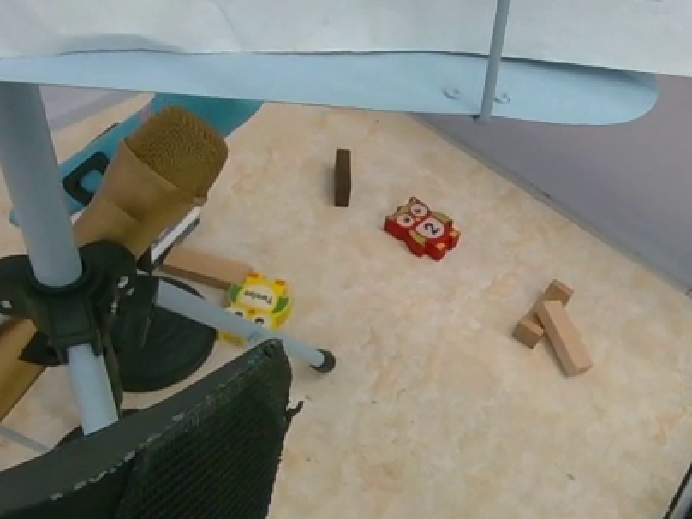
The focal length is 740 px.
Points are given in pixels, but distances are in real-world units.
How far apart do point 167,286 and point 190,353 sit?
0.24 metres

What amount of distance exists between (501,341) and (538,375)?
0.05 metres

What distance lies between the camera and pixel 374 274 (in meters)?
0.75

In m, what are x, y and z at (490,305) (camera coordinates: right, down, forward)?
(0.147, 0.047, 0.735)

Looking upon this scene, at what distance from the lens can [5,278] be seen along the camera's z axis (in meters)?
0.36

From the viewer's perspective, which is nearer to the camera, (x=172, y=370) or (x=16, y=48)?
(x=16, y=48)

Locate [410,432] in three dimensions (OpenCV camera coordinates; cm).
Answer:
(5.6, 14.8, 63.6)

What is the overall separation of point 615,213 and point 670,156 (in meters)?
0.11

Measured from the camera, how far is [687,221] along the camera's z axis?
0.79 metres

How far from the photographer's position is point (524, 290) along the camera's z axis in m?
0.75

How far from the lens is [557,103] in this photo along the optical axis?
0.649 feet

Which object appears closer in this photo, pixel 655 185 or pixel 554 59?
pixel 554 59

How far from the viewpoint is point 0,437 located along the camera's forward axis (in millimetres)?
606

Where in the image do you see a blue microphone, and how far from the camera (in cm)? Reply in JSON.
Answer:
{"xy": [209, 119], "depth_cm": 41.3}

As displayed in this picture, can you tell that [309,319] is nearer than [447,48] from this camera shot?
No

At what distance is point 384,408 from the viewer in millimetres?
650

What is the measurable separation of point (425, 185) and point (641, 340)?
294 mm

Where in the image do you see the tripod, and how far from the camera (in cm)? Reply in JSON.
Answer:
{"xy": [93, 386], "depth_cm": 36.3}

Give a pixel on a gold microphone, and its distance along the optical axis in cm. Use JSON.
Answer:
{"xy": [122, 209], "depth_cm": 39.1}

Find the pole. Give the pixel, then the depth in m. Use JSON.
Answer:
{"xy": [29, 177], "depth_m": 0.305}

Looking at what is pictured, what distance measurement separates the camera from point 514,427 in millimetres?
645
